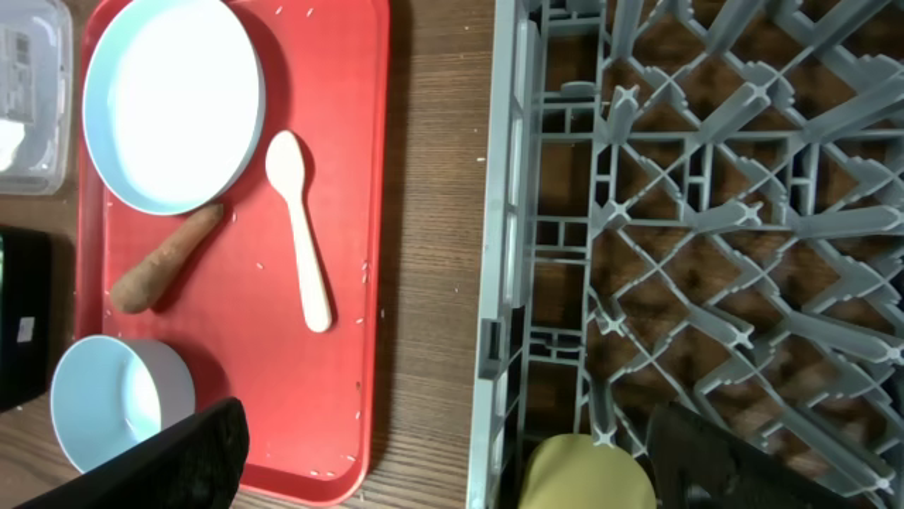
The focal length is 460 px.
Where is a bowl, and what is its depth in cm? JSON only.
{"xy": [120, 386], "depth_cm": 41.3}
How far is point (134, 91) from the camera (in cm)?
40.4
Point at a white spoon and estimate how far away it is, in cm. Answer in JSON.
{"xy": [284, 153], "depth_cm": 35.7}
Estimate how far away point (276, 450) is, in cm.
37.1
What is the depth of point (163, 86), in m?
0.40
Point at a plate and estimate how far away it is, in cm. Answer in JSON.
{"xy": [174, 108], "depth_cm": 39.2}
